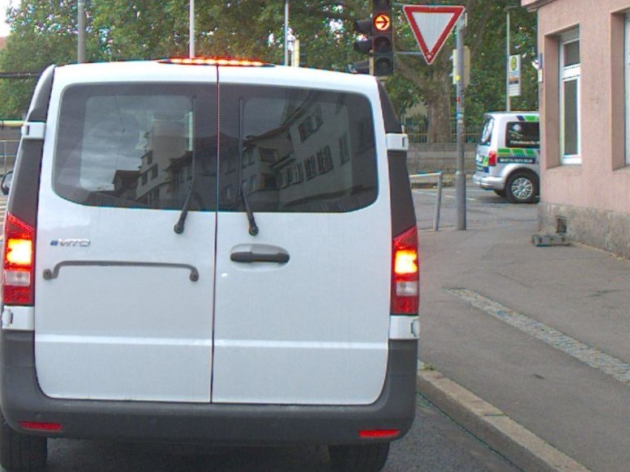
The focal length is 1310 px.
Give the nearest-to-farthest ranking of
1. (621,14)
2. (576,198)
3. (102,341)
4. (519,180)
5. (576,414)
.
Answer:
(102,341)
(576,414)
(621,14)
(576,198)
(519,180)

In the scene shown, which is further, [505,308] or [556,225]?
[556,225]

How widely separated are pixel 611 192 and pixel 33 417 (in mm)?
12723

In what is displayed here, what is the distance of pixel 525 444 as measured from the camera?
6896 mm

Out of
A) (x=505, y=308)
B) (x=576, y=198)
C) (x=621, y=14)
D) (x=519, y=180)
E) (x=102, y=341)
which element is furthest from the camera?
(x=519, y=180)

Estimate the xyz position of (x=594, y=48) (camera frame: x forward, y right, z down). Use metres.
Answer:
(17.37, 3.58, -2.32)

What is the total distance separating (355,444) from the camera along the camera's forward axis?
5.66 metres

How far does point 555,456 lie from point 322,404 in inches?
63.6

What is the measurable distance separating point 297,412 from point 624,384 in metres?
3.76

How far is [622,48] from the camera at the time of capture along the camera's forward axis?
16.7 meters

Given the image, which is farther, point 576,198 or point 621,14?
point 576,198

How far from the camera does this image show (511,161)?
27.6 m

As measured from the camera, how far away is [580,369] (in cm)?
903

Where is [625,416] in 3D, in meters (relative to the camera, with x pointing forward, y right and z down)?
(7.56, 1.69, 0.94)

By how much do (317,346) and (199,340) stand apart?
0.49m

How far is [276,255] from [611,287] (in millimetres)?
8736

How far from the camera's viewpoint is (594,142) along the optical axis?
17.5 m

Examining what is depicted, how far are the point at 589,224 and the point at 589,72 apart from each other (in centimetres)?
191

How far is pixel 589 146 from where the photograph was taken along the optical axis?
17.8 m

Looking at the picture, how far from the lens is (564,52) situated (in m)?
19.5

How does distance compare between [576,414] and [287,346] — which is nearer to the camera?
[287,346]

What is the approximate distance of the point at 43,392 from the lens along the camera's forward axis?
530 cm

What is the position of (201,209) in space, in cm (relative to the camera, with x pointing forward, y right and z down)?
(541, -47, -10)
